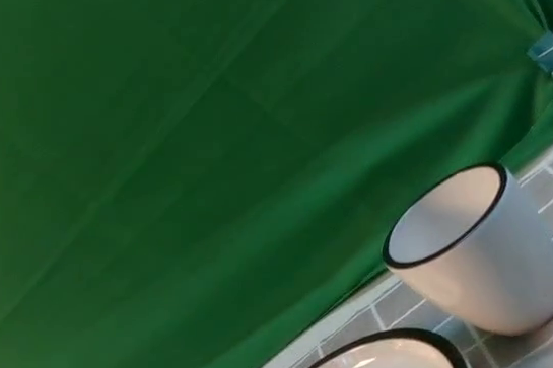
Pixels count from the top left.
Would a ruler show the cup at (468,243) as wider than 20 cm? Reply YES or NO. NO
